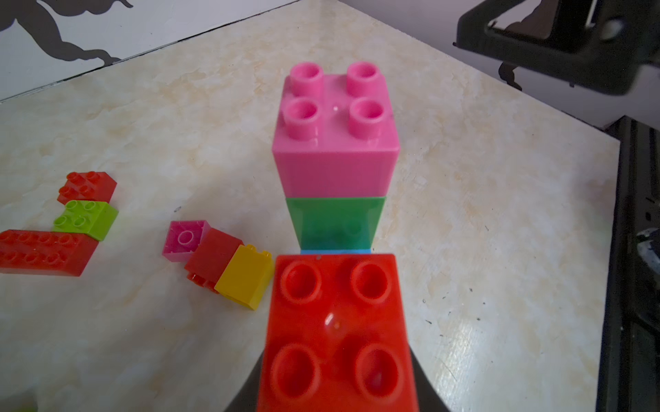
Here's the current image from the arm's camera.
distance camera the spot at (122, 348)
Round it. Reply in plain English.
The spot at (122, 348) is at a depth of 7 in.
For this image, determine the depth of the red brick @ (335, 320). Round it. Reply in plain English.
The camera depth at the red brick @ (335, 320) is 2 in.
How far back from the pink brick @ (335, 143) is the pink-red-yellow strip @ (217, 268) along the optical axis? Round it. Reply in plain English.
Relative to the camera, the pink-red-yellow strip @ (217, 268) is deeper than the pink brick @ (335, 143) by 5 in.
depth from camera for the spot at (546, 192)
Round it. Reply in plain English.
The spot at (546, 192) is at a depth of 13 in.
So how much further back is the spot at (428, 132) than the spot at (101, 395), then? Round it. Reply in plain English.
Compared with the spot at (101, 395), the spot at (428, 132) is farther from the lens by 8 in.
